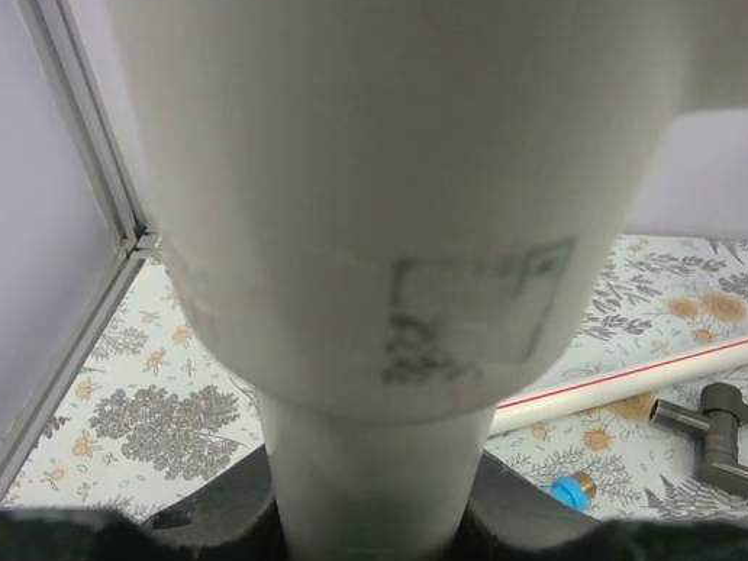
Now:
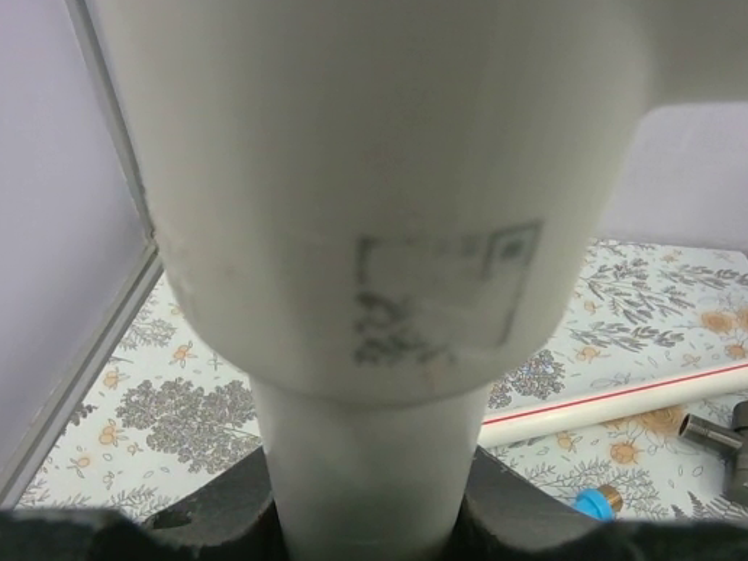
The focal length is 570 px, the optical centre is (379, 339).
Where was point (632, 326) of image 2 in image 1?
[602, 316]
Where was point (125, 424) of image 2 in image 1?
[99, 434]
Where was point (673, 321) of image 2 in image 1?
[641, 308]
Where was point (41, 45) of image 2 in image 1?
out of view
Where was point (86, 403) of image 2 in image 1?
[58, 415]
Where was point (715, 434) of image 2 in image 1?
[684, 417]
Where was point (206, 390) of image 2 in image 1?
[180, 397]
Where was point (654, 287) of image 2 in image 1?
[622, 276]
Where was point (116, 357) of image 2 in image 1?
[88, 367]
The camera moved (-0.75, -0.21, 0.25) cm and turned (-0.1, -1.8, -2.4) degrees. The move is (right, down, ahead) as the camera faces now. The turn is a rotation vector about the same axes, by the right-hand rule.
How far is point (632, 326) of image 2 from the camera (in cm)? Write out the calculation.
In image 1: (602, 316)
Lens distortion: small
With the camera's turn undone = (602, 316) rotated by (0.1, 1.8, 2.4) degrees = (624, 325)
Disparity in x = 624 - 632 = -8 px, too small to triangulate
Depth by eye: about 53.6 cm
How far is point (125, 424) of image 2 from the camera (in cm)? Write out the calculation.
In image 1: (99, 434)
Lens distortion: small
With the camera's turn undone = (99, 434) rotated by (0.1, 1.8, 2.4) degrees = (117, 420)
Disparity in x = 117 - 125 = -8 px, too small to triangulate
Depth by eye: about 45.7 cm
